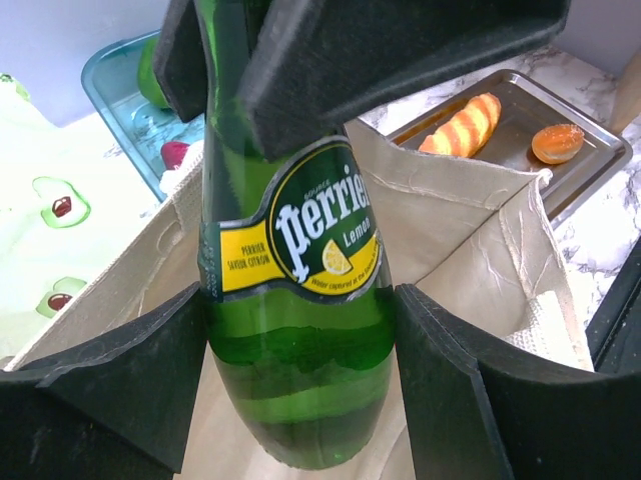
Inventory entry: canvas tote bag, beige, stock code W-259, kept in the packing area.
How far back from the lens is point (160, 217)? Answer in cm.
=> 14.8
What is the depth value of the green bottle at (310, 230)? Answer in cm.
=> 10.1
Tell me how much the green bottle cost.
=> can't tell from the photo
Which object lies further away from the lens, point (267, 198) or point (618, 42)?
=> point (618, 42)
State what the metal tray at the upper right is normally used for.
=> baking or serving food
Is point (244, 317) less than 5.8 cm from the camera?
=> Nope
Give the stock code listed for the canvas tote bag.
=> W-259
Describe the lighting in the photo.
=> The scene is brightly lit, with the pale surface on the left looking washed out.
